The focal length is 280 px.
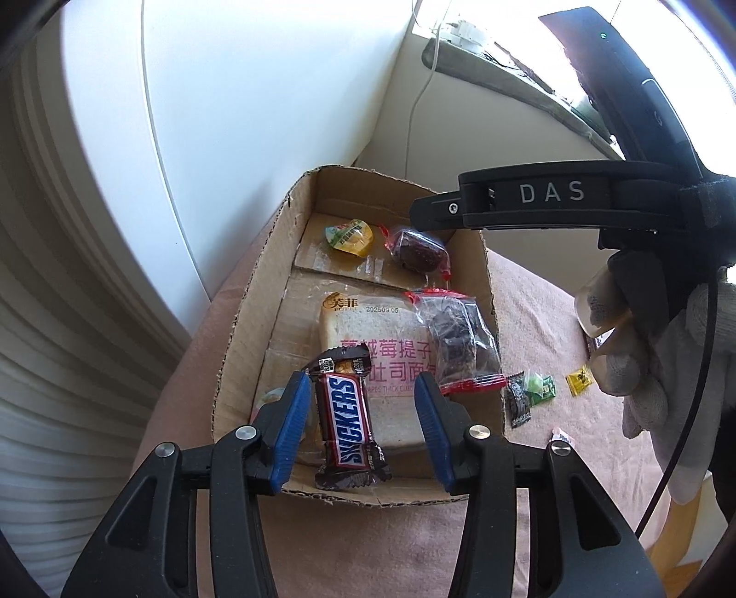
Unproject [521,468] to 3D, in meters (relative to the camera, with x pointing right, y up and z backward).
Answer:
(0.044, -0.046, -0.060)

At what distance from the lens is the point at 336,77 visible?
259mm

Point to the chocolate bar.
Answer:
(347, 426)

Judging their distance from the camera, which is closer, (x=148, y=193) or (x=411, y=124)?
(x=148, y=193)

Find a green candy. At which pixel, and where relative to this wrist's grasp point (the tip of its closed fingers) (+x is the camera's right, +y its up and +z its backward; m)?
(541,387), offset (0.177, -0.046, -0.101)

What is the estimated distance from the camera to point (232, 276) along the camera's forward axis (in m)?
0.239

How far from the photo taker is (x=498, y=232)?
742 millimetres

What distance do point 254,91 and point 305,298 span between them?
0.174 metres

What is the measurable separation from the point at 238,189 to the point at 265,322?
0.360 ft

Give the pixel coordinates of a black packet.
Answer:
[518, 403]

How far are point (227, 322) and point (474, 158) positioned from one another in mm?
665

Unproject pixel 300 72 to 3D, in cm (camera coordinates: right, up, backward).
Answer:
(-5.6, 20.9, -18.6)

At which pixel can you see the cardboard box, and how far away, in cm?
(276, 295), 21.9 cm

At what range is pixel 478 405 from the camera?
0.185m

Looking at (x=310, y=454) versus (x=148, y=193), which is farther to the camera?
(x=310, y=454)

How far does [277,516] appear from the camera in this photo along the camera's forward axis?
15.1 centimetres

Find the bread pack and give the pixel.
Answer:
[368,336]

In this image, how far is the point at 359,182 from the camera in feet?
0.857

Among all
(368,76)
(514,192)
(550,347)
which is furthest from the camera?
(368,76)

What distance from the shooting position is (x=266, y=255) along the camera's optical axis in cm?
18.6

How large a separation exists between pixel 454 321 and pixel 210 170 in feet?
0.621

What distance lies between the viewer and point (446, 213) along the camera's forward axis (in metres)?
0.129
